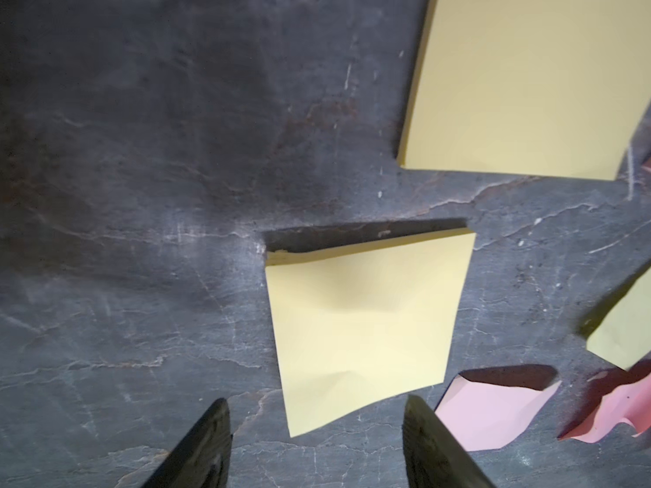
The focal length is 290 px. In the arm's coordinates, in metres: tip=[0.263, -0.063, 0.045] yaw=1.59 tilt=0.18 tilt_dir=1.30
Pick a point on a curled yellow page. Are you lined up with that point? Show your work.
Curled yellow page: pixel (363, 301)
Spot straight below the gripper: (306, 354)
Offset right in the picture ≈ 0.022 m
Offset up in the picture ≈ 0.021 m
Picture right, in the arm's axes = (cos(yaw), sin(yaw)) = (cos(1.59), sin(1.59)) = (-0.019, 1.000)
Picture up, in the arm's axes = (-sin(yaw), cos(yaw)) = (-1.000, -0.019)
Move = offset right * picture right + offset up * picture up = 0.022 * (-0.019, 1.000) + 0.021 * (-1.000, -0.019) = (-0.021, 0.022) m
Target = tip + move = (0.263, -0.063) + (-0.021, 0.022) = (0.242, -0.041) m
Length of the move = sqrt((-0.021)^2 + 0.022^2) = 0.030 m
Lined up (within 0.02 m)? 0.030 >= 0.02, so no
